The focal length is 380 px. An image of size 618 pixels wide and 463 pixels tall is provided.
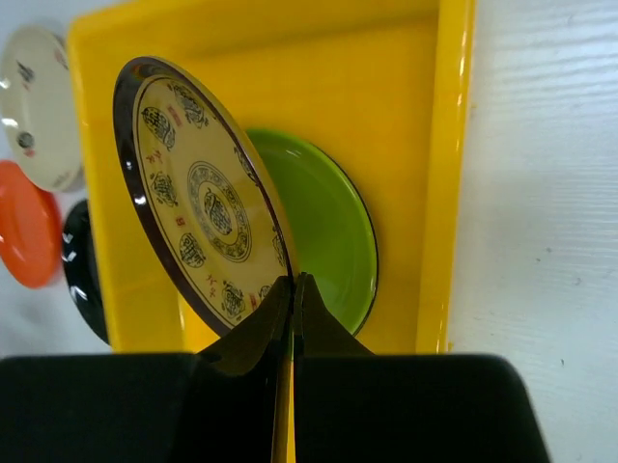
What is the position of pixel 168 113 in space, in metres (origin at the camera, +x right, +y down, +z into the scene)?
(-0.065, -0.055, 0.173)

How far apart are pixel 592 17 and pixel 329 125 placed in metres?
0.128

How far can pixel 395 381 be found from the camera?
0.105ft

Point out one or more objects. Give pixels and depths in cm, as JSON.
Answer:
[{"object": "green plate", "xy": [333, 232], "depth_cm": 22.6}, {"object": "bin", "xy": [454, 145], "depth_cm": 13.9}]

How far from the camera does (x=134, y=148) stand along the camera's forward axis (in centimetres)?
19.1

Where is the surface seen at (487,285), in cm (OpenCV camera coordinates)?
(9.3, 2.7, 20.1)

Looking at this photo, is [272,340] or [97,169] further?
[97,169]

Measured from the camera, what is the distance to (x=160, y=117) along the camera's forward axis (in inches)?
6.94

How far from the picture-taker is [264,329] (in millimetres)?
91

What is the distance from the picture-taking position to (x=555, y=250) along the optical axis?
181 mm

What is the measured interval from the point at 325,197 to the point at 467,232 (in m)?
0.080

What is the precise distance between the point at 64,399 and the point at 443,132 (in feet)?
0.455

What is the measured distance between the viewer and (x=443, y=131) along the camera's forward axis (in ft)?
0.459

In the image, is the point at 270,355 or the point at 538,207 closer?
the point at 270,355

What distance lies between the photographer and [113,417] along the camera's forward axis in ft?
0.099

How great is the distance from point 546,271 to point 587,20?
0.111 meters

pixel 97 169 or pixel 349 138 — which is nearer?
pixel 349 138

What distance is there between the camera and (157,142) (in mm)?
186
